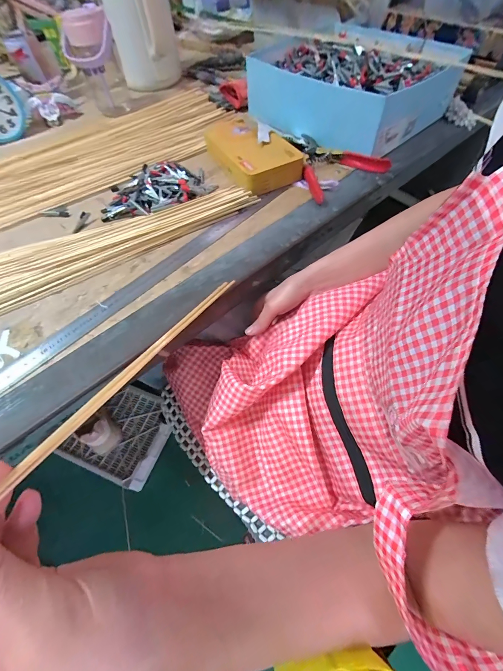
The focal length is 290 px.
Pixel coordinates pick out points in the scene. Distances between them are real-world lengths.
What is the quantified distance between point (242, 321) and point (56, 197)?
0.38 m

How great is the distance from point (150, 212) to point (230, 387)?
0.30 meters

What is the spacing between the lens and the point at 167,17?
0.77m

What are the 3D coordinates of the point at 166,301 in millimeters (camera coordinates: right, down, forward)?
(-108, -43, 367)

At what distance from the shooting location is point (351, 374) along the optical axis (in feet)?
1.06

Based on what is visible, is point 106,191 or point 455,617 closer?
point 455,617

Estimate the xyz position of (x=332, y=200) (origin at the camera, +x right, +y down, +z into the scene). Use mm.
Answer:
(128, -214, 461)

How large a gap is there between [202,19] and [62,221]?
2.916 ft

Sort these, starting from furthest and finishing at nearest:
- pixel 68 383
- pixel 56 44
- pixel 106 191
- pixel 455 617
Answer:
1. pixel 56 44
2. pixel 106 191
3. pixel 68 383
4. pixel 455 617

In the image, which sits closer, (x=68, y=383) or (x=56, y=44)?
(x=68, y=383)

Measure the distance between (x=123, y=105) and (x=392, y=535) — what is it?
34.97 inches

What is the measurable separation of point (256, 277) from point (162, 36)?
2.773 feet

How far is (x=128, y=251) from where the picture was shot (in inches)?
16.23

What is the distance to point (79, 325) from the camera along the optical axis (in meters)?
0.35

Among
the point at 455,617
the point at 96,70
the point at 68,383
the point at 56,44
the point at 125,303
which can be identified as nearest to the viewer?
the point at 455,617

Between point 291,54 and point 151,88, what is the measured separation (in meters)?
0.35

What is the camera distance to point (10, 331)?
35.5 cm

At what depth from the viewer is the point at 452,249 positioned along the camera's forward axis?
0.689 feet

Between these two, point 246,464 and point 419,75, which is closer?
point 246,464

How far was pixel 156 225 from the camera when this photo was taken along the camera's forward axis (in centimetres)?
43.2

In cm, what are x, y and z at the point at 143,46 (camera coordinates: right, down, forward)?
(-27.7, -73.8, 74.4)

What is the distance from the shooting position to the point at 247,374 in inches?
16.67

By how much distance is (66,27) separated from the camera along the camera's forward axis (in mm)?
532
